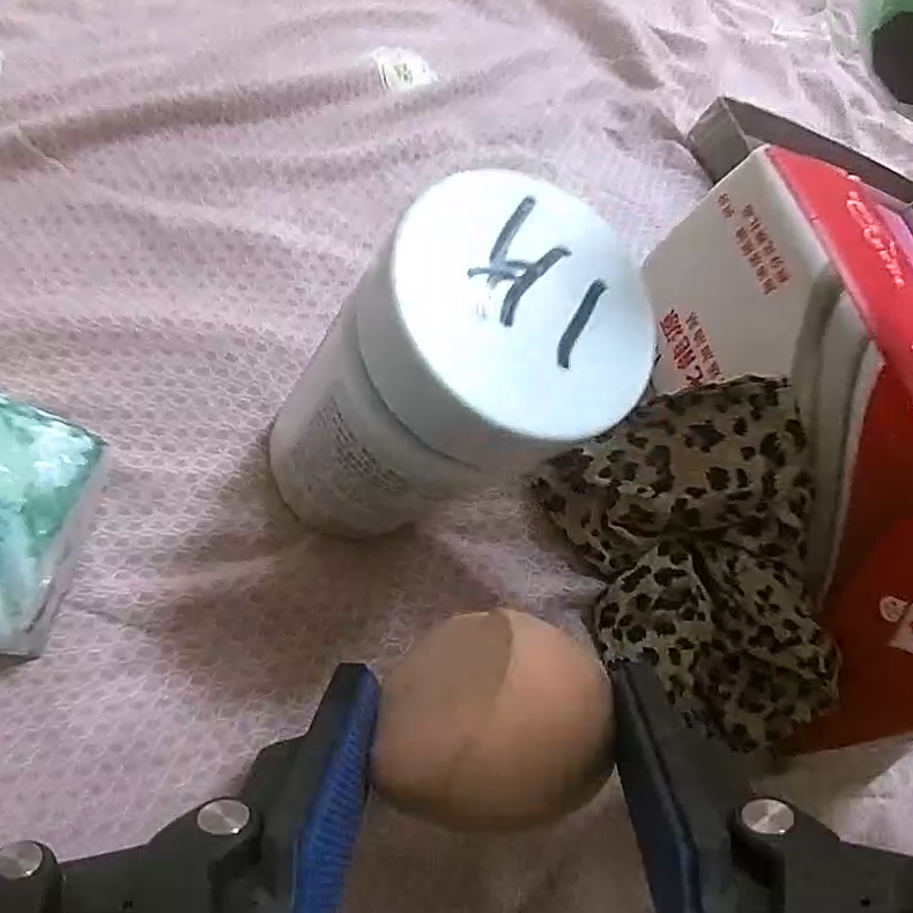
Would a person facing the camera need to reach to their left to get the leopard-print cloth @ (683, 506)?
yes
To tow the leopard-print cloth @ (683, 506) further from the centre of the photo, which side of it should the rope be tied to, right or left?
right
